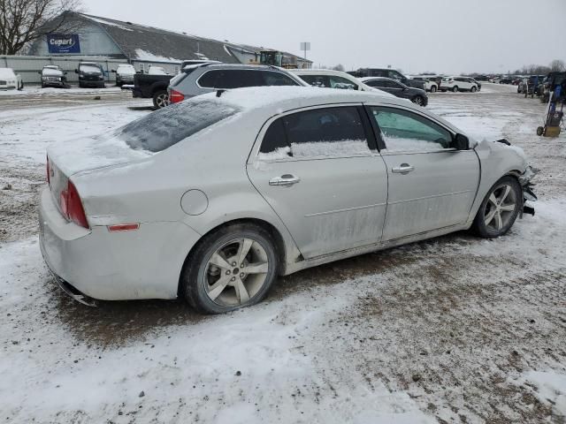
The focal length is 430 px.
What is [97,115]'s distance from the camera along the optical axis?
44.9 feet

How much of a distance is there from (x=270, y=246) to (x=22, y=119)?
11.9m

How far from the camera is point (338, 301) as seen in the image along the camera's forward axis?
10.7 feet

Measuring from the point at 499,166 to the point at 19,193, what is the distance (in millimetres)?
5714

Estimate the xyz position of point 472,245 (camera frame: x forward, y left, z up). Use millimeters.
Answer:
(4402, -1935, -338)

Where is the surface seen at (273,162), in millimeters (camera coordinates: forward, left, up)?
(3021, 65, 344)

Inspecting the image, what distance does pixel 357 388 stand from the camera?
94.0 inches

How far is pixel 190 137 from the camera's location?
2.92m

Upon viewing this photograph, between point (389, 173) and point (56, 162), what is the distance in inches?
97.2

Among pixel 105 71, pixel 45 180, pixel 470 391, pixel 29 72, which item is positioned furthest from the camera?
pixel 105 71

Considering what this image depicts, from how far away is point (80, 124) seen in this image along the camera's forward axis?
458 inches

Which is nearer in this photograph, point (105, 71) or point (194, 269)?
point (194, 269)

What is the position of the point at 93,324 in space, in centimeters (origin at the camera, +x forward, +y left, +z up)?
(291, 128, -76)

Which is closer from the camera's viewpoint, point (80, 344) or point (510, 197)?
point (80, 344)

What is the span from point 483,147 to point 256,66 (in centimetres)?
711

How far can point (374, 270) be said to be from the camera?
3.80m

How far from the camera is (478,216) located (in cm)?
441

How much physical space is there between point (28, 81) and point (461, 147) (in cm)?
3535

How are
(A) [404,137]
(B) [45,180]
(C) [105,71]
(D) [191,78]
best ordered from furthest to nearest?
(C) [105,71] > (D) [191,78] > (B) [45,180] > (A) [404,137]

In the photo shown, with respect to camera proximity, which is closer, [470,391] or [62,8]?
[470,391]

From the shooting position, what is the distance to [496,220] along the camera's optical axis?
15.0ft

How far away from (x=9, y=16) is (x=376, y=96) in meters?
44.3

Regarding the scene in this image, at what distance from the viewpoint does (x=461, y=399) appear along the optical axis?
7.66 ft
